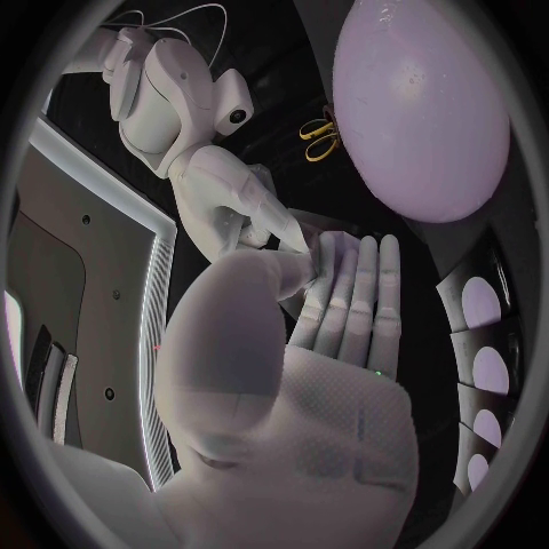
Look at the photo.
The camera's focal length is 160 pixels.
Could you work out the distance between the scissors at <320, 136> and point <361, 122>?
30.2 centimeters.
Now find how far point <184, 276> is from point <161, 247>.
41.1 centimeters.
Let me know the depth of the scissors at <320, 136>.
31.2 centimeters.
